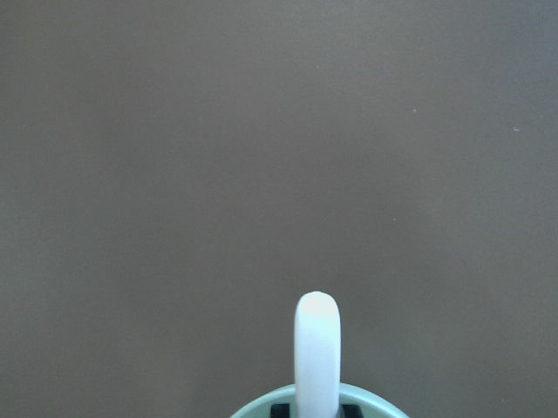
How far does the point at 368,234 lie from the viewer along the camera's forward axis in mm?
244

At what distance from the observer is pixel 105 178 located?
0.292m

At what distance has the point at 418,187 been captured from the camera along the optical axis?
0.783 feet

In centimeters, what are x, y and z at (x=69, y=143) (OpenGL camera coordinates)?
(-15.8, 4.8, -30.1)

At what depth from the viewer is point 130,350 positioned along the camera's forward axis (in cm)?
28.0

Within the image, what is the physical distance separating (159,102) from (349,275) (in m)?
0.176

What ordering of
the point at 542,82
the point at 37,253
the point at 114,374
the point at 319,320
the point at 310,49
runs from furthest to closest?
the point at 37,253, the point at 114,374, the point at 310,49, the point at 542,82, the point at 319,320

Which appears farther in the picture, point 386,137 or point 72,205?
point 72,205

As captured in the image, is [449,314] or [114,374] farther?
[114,374]

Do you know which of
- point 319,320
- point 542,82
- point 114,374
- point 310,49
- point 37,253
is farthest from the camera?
point 37,253

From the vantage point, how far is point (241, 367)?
259 millimetres

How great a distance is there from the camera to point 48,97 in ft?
1.012

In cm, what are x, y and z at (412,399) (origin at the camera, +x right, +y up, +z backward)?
(7.7, -11.1, -23.3)

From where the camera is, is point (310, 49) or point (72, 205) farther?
point (72, 205)

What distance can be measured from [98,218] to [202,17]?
16.0cm

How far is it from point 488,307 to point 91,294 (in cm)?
26.1

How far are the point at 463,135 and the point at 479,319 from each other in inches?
4.15

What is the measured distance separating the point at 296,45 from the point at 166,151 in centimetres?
11.4

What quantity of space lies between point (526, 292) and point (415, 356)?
0.071m

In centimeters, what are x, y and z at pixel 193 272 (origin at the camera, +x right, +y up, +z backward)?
(-5.8, -4.3, -27.1)

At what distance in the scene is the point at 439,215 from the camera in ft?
0.771

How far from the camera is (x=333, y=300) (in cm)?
23.8

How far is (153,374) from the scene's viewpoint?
0.274m
